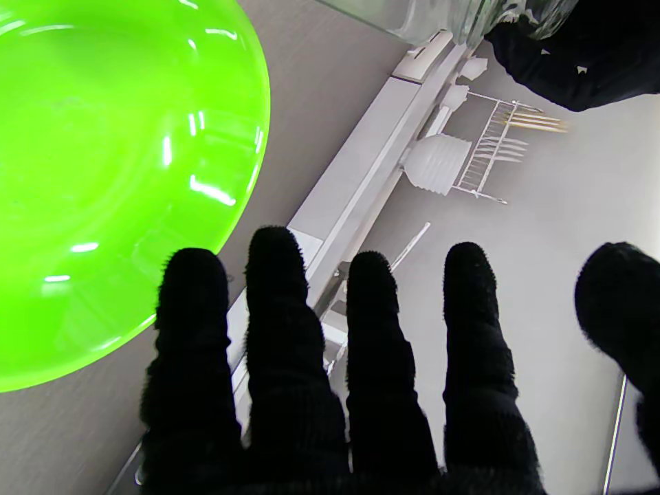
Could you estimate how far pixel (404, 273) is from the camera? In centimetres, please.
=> 46.3
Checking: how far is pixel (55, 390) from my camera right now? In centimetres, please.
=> 27.3
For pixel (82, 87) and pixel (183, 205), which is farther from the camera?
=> pixel (183, 205)
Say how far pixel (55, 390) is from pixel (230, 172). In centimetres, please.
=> 19.4
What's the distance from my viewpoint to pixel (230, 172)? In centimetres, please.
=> 23.4
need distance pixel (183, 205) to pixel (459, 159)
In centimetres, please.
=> 41.0
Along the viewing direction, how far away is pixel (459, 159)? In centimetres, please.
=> 52.3
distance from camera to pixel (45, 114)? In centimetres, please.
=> 16.8
